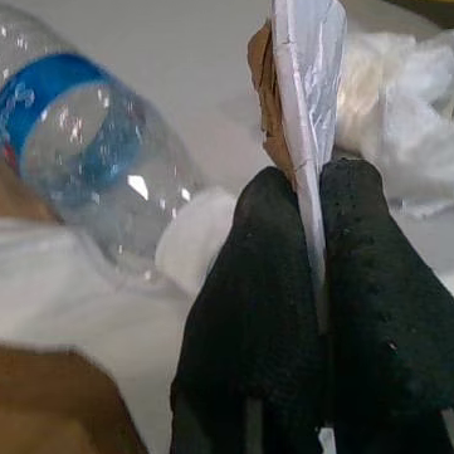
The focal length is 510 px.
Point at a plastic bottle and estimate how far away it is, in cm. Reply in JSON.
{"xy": [84, 141], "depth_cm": 16.8}
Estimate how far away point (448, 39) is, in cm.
20.5
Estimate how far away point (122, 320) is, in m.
0.143
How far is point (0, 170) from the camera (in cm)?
17.7
